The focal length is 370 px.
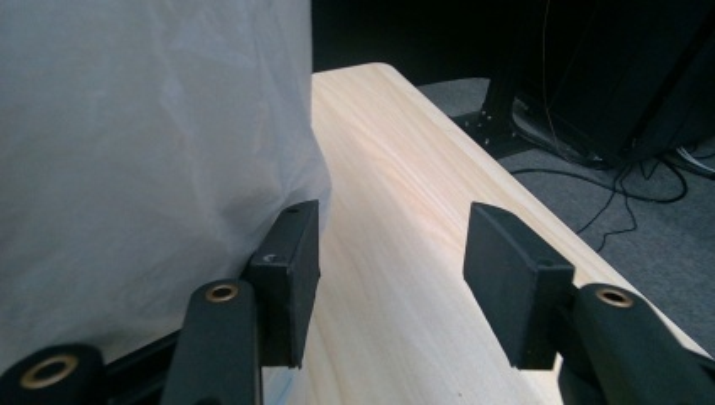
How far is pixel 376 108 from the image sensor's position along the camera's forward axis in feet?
1.480

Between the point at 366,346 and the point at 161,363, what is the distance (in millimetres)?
199

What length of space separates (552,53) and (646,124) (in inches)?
15.39

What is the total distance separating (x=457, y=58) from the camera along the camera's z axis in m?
1.370

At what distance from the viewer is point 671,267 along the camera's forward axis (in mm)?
1115

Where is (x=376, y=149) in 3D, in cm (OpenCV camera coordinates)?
(2.3, -5.9, 39.5)

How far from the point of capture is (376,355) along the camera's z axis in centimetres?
24.0

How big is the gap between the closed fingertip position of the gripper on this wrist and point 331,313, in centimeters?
16.6

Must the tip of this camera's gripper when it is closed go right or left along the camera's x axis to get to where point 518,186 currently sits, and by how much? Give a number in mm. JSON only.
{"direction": "right", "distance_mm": 150}

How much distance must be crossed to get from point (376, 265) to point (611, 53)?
1297 millimetres

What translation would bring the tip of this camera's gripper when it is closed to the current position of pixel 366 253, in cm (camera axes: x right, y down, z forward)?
(0.0, 3.2, 18.5)

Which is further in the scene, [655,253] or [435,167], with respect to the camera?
[655,253]

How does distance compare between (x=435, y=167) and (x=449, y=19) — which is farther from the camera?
(x=449, y=19)

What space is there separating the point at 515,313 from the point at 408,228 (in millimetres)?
240

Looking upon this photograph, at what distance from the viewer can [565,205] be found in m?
1.288

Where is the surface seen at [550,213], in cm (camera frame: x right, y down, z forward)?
(17.7, 0.9, 33.2)

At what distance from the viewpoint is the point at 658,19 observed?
1.038 metres

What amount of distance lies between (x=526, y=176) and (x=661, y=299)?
0.562 meters

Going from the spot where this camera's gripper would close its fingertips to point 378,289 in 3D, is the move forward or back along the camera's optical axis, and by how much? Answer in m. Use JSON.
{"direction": "forward", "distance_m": 0.162}

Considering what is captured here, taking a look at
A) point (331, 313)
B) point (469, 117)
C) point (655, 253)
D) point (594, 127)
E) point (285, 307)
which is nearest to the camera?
point (285, 307)

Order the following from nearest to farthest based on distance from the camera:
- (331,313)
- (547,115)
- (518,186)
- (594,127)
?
(331,313) < (518,186) < (594,127) < (547,115)

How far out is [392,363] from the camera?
23.6 cm

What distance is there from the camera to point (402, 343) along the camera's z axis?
24.6cm

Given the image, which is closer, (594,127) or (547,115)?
(594,127)

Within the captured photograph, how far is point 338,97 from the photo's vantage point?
1.549 feet

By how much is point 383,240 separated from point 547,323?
23.5 centimetres

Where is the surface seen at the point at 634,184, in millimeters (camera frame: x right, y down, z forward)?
(1049, -72, 1365)
